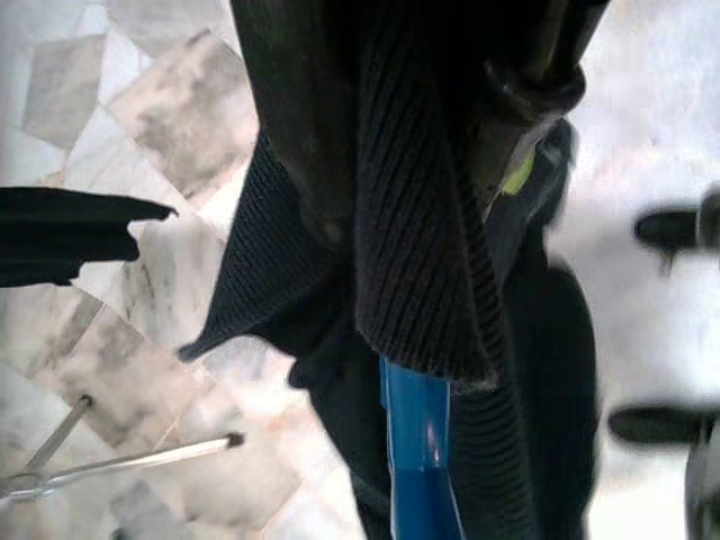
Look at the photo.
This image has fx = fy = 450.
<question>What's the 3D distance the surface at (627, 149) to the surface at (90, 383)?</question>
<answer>~121.4 cm</answer>
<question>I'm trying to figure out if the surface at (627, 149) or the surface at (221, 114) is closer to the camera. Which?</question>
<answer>the surface at (627, 149)</answer>
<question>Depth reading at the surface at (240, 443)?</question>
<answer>~92.6 cm</answer>
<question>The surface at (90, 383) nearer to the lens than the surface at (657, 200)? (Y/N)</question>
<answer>N</answer>
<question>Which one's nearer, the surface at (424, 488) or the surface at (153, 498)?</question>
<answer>the surface at (424, 488)</answer>
